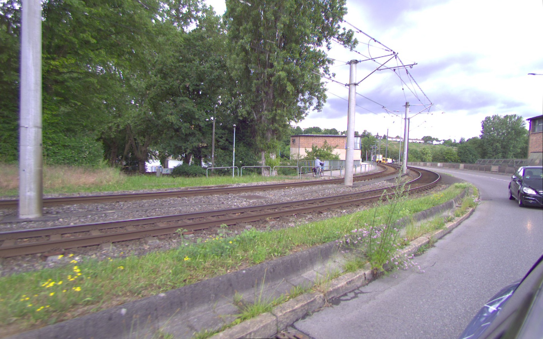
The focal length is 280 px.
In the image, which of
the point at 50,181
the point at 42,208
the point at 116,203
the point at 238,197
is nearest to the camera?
the point at 42,208

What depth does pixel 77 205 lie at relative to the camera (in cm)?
757

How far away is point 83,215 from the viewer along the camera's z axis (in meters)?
6.92

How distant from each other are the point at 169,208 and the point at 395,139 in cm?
7926

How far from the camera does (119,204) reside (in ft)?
26.6

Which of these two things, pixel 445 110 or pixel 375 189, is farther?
pixel 445 110

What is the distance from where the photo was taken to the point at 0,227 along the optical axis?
18.4 feet

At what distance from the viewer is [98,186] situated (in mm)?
11410

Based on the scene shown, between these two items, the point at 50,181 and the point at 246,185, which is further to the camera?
the point at 246,185

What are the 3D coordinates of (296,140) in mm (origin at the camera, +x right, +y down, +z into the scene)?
(5735, -4975, 56216)

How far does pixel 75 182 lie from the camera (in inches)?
453

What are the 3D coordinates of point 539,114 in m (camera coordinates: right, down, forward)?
(42.95, -7.89, 44.45)

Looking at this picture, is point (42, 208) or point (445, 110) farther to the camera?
point (445, 110)

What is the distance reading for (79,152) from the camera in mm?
14871

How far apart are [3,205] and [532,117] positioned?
64.3 metres

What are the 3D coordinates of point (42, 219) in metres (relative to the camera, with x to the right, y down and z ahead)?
(-5.05, 1.15, 6.28)

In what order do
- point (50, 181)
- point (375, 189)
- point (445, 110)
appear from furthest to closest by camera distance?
point (445, 110), point (375, 189), point (50, 181)

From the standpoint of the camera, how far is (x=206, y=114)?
76.2ft

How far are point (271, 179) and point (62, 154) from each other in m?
11.1

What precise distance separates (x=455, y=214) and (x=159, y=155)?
24081mm

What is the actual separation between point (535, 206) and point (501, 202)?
3.35 ft

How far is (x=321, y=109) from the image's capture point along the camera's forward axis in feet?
75.8

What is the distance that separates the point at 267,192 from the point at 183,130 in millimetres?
11633
